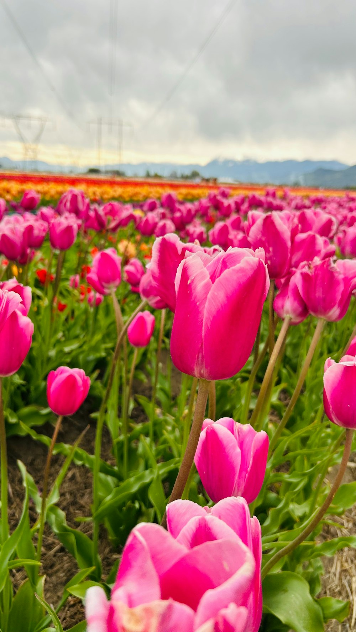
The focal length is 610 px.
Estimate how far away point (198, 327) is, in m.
0.341
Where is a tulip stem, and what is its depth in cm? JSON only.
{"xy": [100, 428], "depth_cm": 58.2}
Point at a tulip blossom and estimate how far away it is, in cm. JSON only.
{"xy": [217, 312], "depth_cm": 33.0}
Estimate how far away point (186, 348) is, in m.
0.349
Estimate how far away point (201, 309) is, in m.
0.336
